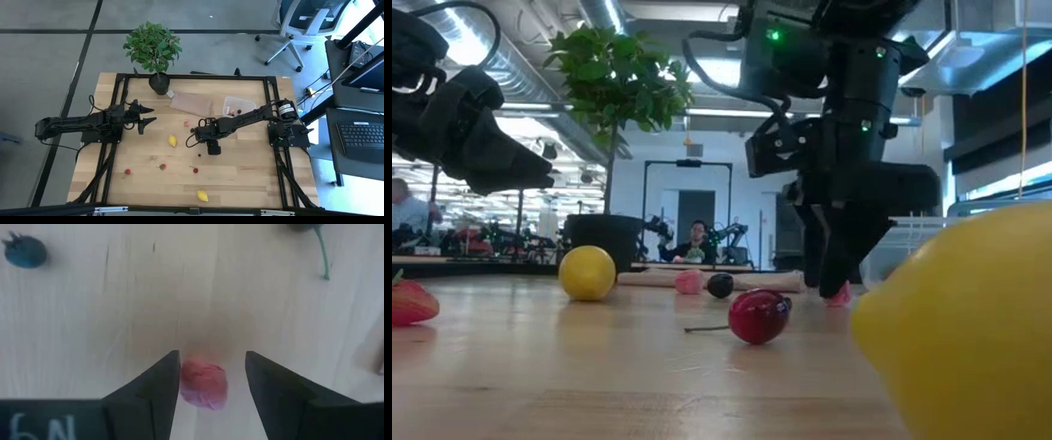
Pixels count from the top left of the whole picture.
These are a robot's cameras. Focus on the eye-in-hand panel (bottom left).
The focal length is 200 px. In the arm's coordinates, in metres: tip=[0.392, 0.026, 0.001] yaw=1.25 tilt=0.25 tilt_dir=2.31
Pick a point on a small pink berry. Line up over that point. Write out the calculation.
Small pink berry: pixel (204, 382)
Where the gripper would land: (211, 365)
Error right in the picture ≈ -0.005 m
Error up in the picture ≈ -0.007 m
Picture right, in the arm's axes = (cos(yaw), sin(yaw)) = (cos(1.25), sin(1.25)) = (0.315, 0.949)
Picture up, in the arm's axes = (-sin(yaw), cos(yaw)) = (-0.949, 0.315)
Move = error right × picture right + error up × picture up = -0.005 × (0.315, 0.949) + (-0.007) × (-0.949, 0.315) = (0.005, -0.007) m
Goal = tip + move = (0.392, 0.026) + (0.005, -0.007) = (0.397, 0.019) m
Distance to move = √(0.005² + (-0.007)²) = 0.009 m
Lined up before the move (within 0.02 m)? 0.009 < 0.02, so yes
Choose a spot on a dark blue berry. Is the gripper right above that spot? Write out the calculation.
Dark blue berry: pixel (26, 253)
Where the gripper would land: (211, 365)
Error right in the picture ≈ -0.086 m
Error up in the picture ≈ 0.056 m
Picture right, in the arm's axes = (cos(yaw), sin(yaw)) = (cos(1.25), sin(1.25)) = (0.315, 0.949)
Picture up, in the arm's axes = (-sin(yaw), cos(yaw)) = (-0.949, 0.315)
Move = error right × picture right + error up × picture up = -0.086 × (0.315, 0.949) + 0.056 × (-0.949, 0.315) = (-0.080, -0.064) m
Goal = tip + move = (0.392, 0.026) + (-0.080, -0.064) = (0.312, -0.038) m
Distance to move = √((-0.080)² + (-0.064)²) = 0.102 m
Lined up (within 0.02 m)? 0.102 ≥ 0.02, so no
